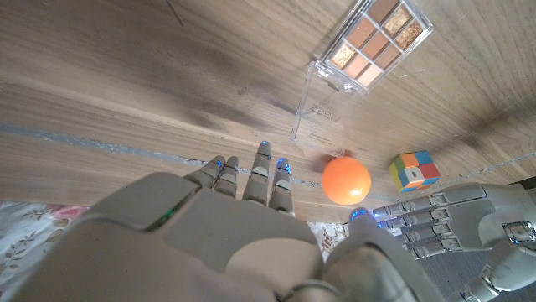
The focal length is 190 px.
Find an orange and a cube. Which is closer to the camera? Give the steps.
Orange: at (347, 181), depth ≈ 28.9 cm
Cube: at (414, 171), depth ≈ 32.0 cm
Comparison: 28.9 < 32.0
Closer to the camera: orange
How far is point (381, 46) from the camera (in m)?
0.168
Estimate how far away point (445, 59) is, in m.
0.186
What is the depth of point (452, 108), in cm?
24.7
